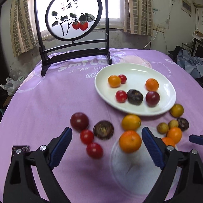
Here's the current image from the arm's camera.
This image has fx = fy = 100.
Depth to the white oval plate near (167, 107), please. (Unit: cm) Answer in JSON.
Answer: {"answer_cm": 20.2}
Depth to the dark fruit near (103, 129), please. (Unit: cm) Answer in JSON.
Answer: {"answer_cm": 18.6}
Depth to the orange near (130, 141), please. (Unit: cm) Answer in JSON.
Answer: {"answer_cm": 15.4}
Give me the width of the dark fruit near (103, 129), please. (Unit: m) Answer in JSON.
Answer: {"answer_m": 0.042}
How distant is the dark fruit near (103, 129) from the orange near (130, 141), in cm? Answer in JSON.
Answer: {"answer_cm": 5.8}
